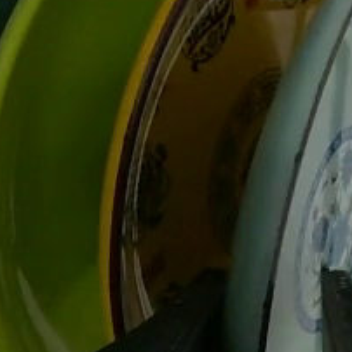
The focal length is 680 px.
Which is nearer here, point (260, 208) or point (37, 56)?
point (260, 208)

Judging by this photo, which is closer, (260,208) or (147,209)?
(260,208)

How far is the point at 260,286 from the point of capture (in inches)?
4.20

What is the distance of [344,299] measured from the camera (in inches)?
4.52

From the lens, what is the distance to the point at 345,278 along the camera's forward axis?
128 millimetres

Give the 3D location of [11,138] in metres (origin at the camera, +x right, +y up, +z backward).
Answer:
(-0.030, 0.007, -0.136)

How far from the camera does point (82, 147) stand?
150 millimetres

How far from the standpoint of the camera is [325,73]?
0.109m

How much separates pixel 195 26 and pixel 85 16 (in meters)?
0.022

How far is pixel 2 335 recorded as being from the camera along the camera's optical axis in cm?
14.3

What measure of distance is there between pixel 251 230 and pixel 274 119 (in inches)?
0.71

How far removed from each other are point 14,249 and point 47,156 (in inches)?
0.78

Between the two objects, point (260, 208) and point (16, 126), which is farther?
point (16, 126)

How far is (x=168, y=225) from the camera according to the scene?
160mm

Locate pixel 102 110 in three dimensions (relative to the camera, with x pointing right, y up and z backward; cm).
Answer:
(-1.5, 1.4, -15.1)

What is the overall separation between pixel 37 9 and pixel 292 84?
0.178 feet

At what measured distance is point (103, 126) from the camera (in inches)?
5.98

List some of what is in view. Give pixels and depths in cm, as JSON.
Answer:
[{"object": "yellow patterned plate", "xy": [204, 109], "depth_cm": 16.2}]
